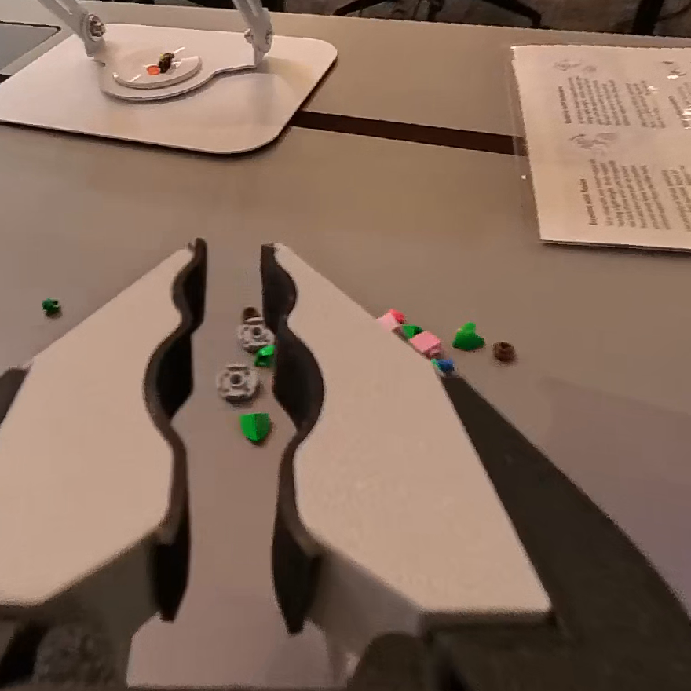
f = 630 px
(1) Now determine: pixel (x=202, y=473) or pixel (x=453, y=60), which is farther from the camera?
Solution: Pixel (x=453, y=60).
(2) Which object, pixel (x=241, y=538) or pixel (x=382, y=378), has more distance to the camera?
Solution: Pixel (x=241, y=538).
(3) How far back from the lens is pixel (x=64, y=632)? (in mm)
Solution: 59 mm.
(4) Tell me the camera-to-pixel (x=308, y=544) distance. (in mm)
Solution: 72 mm.
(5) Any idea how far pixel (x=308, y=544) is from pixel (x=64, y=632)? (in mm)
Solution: 27 mm.
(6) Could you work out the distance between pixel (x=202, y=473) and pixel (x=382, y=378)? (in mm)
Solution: 141 mm.
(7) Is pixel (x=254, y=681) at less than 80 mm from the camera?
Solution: No.
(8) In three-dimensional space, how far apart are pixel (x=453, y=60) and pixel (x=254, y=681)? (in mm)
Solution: 406 mm.
